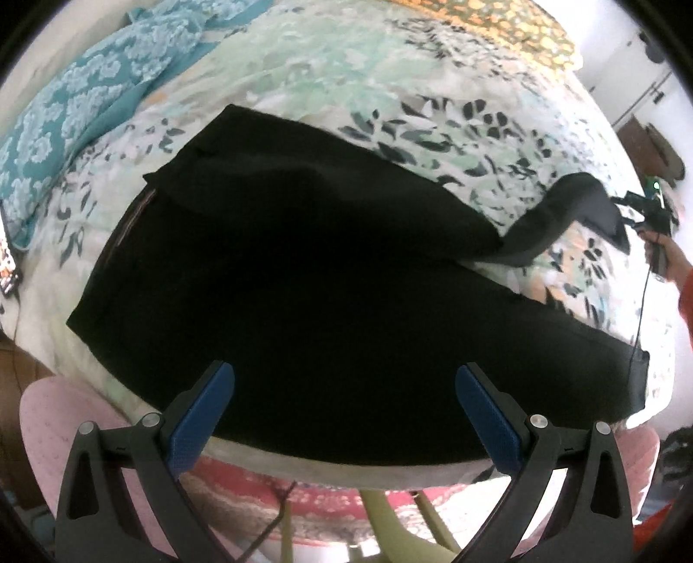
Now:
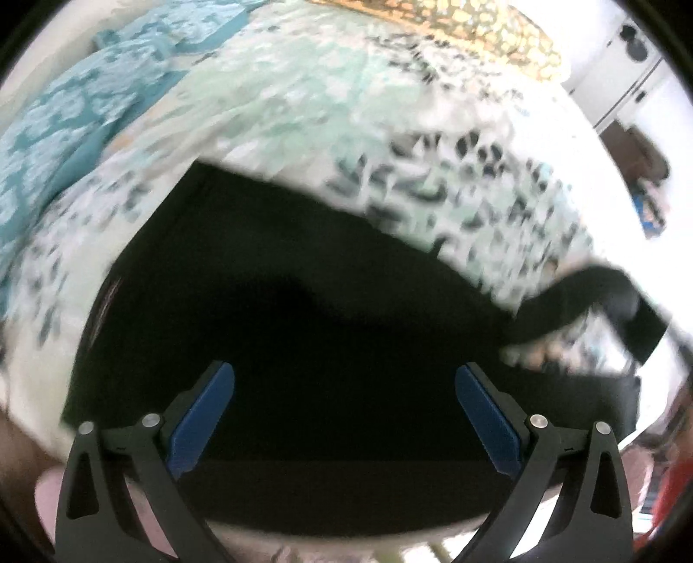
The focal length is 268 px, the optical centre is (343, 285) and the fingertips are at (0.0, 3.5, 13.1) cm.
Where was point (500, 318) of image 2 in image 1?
[496, 243]
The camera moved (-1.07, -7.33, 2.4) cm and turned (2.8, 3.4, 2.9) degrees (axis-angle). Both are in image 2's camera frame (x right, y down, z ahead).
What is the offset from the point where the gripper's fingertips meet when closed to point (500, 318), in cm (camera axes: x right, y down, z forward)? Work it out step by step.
Same point in image 1: (496, 243)
Lens distortion: too large to triangulate
Depth ≈ 27.1 cm
Right of the camera ≈ 18.2 cm
Down from the camera ≈ 3.8 cm
From the fingertips = (right, down, depth) − fingertips = (18.2, 3.8, 27.1) − (0.0, 3.5, 13.1) = (18.2, 0.3, 14.0) cm
Between the fingers? no
